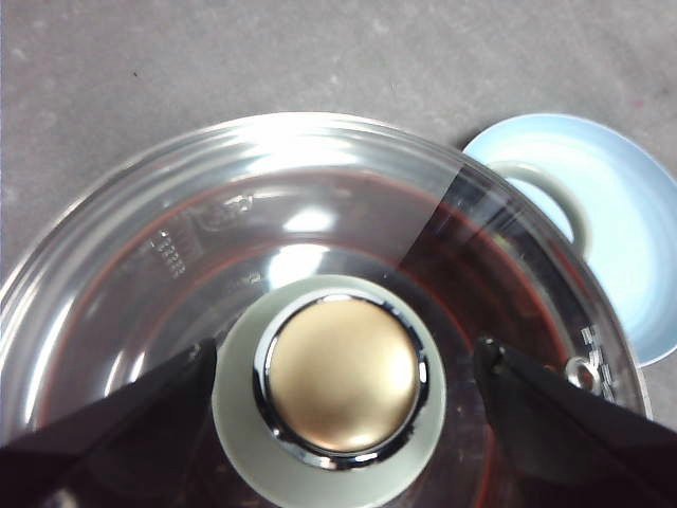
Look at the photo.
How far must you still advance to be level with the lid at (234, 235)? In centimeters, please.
Approx. 10.0cm.

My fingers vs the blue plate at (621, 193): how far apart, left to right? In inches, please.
8.7in to the right, approximately.

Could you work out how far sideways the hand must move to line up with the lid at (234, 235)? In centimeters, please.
It's 5.3cm to the left.

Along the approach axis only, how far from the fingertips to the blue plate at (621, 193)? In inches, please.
Approximately 10.5in.

